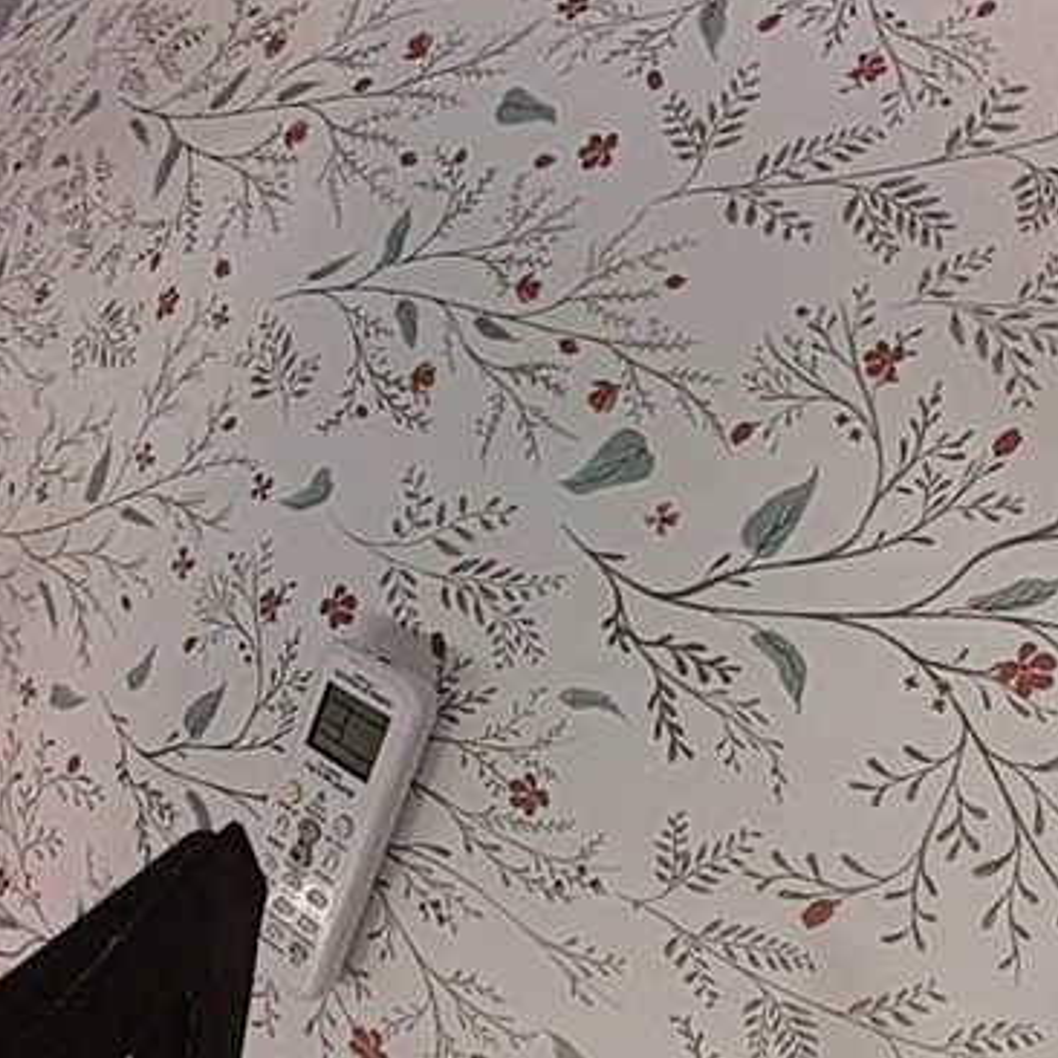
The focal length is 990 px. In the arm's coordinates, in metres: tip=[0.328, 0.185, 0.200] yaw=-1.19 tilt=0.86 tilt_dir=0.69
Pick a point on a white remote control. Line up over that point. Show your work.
White remote control: at (351, 764)
Where the gripper would land: (884, 796)
Gap right in the image ≈ -0.174 m
Gap up in the image ≈ 0.009 m
Image right, in the arm's axes = (cos(yaw), sin(yaw)) = (cos(-1.19), sin(-1.19)) = (0.372, -0.928)
Image up, in the arm's axes = (-sin(yaw), cos(yaw)) = (0.928, 0.372)
Move = gap right * image right + gap up * image up = -0.174 * (0.372, -0.928) + 0.009 * (0.928, 0.372) = (-0.056, 0.165) m
Goal = tip + move = (0.328, 0.185) + (-0.056, 0.165) = (0.272, 0.350) m
Length of the move = sqrt((-0.056)^2 + 0.165^2) = 0.174 m
Lined up before moving (within 0.02 m)? 0.174 >= 0.02, so no
